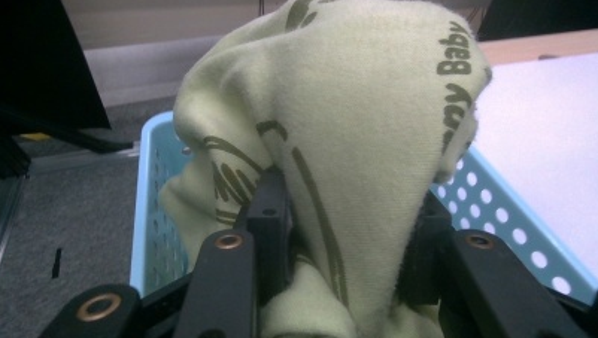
[request] what depth is the surface at (160,93) at
I need it in millimeters. Format: JSON
[reply] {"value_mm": 1466}
[request] what depth is the surface at (451,280) at
I need it in millimeters. Format: JSON
[reply] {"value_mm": 70}
[request] what depth is the surface at (294,307) at
I need it in millimeters. Format: JSON
[reply] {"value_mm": 64}
[request] what depth is the surface at (381,224) at
I need it in millimeters. Format: JSON
[reply] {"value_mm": 68}
[request] what depth is the surface at (480,295) at
I need it in millimeters. Format: JSON
[reply] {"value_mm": 56}
